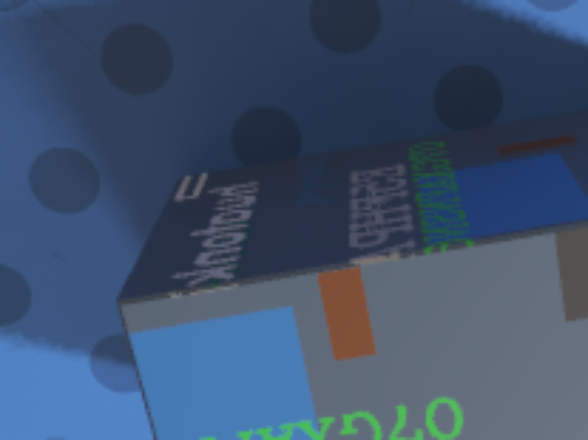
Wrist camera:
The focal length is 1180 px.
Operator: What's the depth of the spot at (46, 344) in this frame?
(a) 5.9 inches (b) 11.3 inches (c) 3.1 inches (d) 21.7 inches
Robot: b
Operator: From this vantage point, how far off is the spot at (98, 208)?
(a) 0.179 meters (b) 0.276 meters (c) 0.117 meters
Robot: b
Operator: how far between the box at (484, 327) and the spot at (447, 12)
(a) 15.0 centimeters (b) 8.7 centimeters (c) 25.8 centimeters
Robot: b
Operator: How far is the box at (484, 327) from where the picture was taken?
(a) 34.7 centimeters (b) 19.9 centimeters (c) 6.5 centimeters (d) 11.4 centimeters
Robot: b
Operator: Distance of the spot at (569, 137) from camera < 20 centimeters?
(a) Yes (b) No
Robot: b
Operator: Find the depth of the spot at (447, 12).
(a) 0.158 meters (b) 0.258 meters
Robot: b
